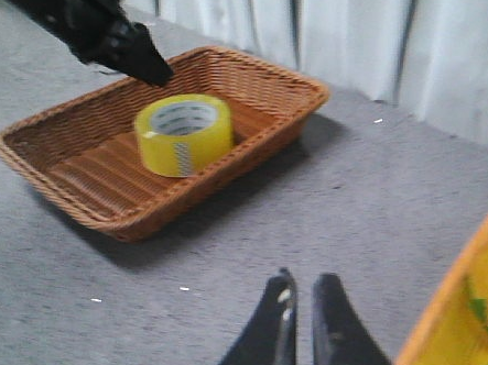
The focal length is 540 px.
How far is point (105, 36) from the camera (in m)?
0.505
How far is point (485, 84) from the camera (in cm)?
63.0
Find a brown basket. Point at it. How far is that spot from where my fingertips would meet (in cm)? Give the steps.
Where the fingertips would meet: pixel (300, 313), depth ≈ 11.7 cm
Brown basket: pixel (74, 151), depth ≈ 65.9 cm
Ahead = object depth − fingertip depth = 65.9 − 11.7 = 54.2 cm
Right of the fingertips ≈ -27.2 cm
Down from the fingertips ≈ -5.2 cm
Distance = √(ahead² + right² + down²) = √(54.2² + (-27.2)² + (-5.2)²) = 60.9 cm
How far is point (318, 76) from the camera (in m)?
0.828
